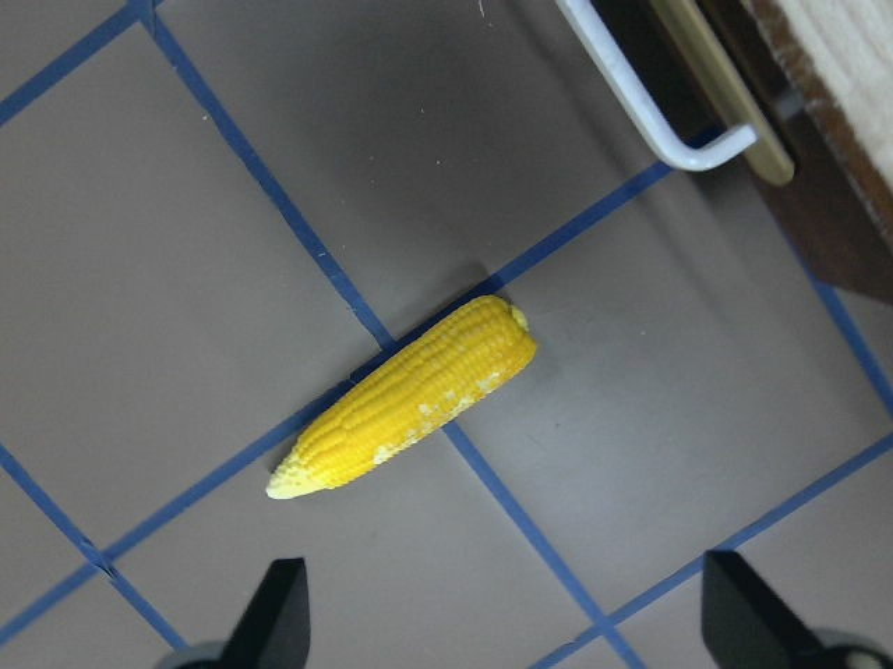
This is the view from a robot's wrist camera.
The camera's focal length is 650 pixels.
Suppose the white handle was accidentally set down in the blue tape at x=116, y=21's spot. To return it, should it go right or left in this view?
Right

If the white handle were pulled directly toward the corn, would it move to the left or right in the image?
Left

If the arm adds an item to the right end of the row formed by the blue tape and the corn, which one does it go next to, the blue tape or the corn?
The corn

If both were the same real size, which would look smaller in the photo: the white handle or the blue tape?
The blue tape

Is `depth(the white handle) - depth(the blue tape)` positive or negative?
Negative

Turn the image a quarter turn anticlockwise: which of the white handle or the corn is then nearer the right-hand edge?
The corn

